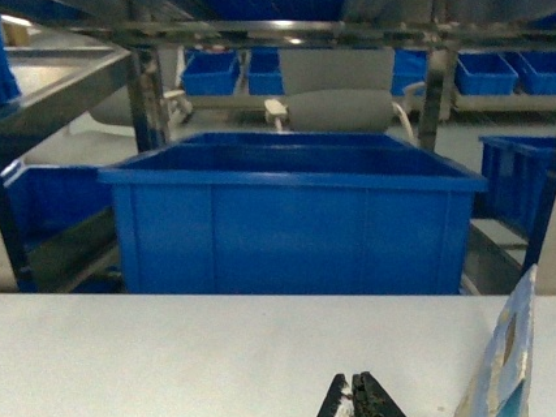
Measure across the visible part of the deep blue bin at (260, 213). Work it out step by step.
Actual size ≈ 44.0 cm
Edge pixels: (116, 213), (470, 213)
Size in pixels = 470 - 116 = 354 px
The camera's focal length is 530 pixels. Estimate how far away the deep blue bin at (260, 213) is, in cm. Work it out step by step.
Distance from the camera = focal length × actual size / size in pixels = 530 × 44.0 / 354 = 65.9 cm
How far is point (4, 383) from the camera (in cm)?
49.7
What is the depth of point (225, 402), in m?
0.48
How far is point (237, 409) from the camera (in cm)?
47.1
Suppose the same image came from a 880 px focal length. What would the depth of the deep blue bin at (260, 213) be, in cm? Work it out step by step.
Distance from the camera = focal length × actual size / size in pixels = 880 × 44.0 / 354 = 109.4 cm
